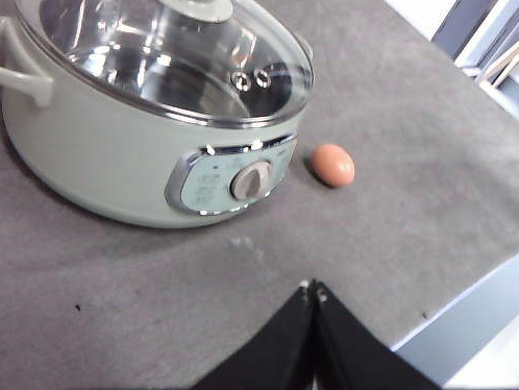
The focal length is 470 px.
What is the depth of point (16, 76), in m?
0.302
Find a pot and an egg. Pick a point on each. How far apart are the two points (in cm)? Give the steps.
Pot: pixel (96, 162), depth ≈ 34.2 cm
Egg: pixel (331, 166), depth ≈ 54.8 cm
Difference across the image ≈ 17.8 cm
Depth difference = 54.8 - 34.2 = 20.6 cm
Straight-line distance = √(difference across the image² + depth difference²) = √(17.8² + 20.6²) = 27.2 cm
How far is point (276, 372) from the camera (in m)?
0.084
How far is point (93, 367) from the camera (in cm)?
32.0
